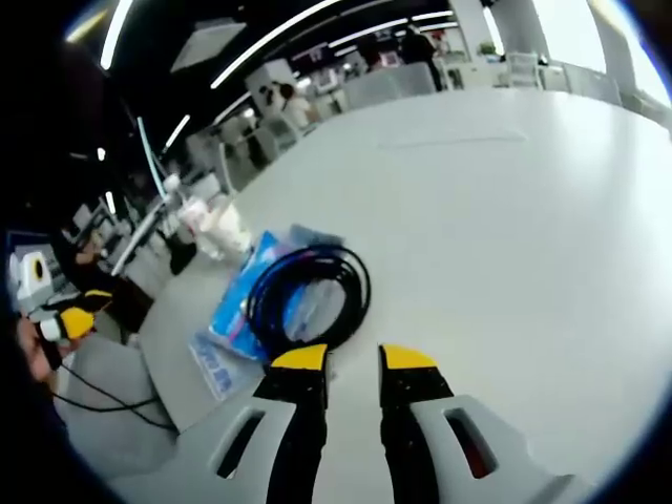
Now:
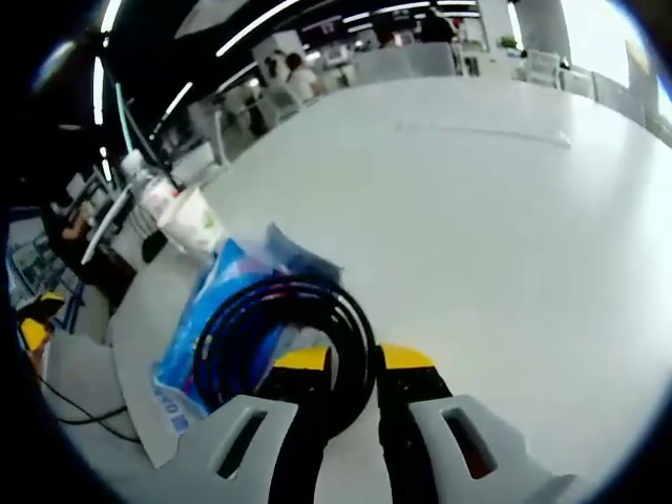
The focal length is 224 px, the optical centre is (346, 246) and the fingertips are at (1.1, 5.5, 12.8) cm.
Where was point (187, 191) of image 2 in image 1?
[220, 206]
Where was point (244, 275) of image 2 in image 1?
[277, 255]
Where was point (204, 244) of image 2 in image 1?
[238, 245]
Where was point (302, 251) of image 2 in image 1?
[318, 235]
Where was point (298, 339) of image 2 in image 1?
[317, 289]
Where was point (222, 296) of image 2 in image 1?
[262, 269]
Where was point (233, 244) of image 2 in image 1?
[269, 235]
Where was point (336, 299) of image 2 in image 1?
[342, 259]
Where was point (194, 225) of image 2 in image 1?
[231, 229]
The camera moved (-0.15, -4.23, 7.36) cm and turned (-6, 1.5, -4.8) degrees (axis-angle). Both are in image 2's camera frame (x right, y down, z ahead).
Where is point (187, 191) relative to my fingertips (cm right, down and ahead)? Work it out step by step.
Same point in image 1: (220, 206)
Lens distortion: too large to triangulate
Depth ≈ 21.8 cm
Right of the camera ≈ -19.6 cm
Down from the camera ≈ -6.7 cm
Offset = (right, down, depth) − fingertips = (-19.6, -6.7, 21.8) − (1.1, 5.5, 12.8) = (-20.7, -12.2, 9.0) cm
Would the fingertips close on that exact spot? no
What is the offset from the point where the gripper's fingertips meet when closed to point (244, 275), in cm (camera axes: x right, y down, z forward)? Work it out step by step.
Same point in image 1: (277, 255)
Lens distortion: small
Without the rotation = (277, 255) rotated by (6, -1.5, 4.8) degrees = (271, 225)
Disparity in y = 225 − 275 = -50 px
Pixels from centre = 225 − 246 = -21 px
Depth = (focal length × move down − pixels from centre × move ahead) ÷ disparity = (224 × (-4.23) − (-21) × 7.36) ÷ (-50) = (-947.52 − (-154.56)) ÷ (-50) = -792.96 ÷ (-50) = 15.9 cm
Right of the camera ≈ -7.9 cm
Down from the camera ≈ 2.3 cm
Offset = (right, down, depth) − fingertips = (-7.9, 2.3, 15.9) − (1.1, 5.5, 12.8) = (-9.0, -3.2, 3.1) cm
Would the fingertips close on that exact spot? no
